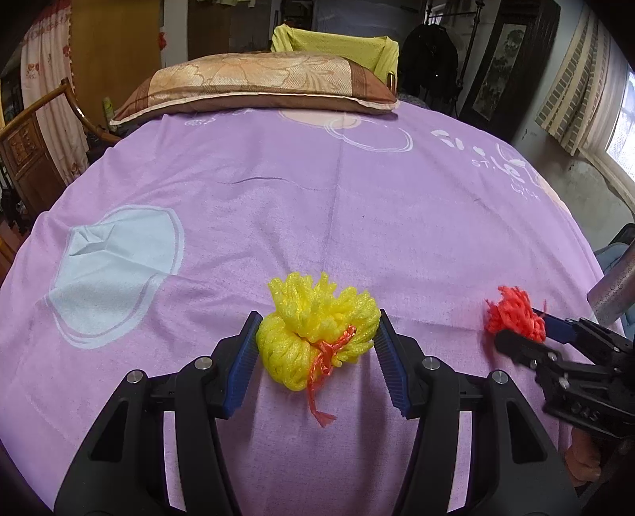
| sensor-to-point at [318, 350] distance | 3.8 inches |
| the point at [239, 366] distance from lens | 3.0 inches |
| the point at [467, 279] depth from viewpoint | 7.1 inches |
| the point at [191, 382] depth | 2.5 inches |
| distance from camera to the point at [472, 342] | 5.7 inches |
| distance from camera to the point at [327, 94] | 15.1 inches |
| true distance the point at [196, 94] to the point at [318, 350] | 18.3 inches |
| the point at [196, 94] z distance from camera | 13.2 inches |
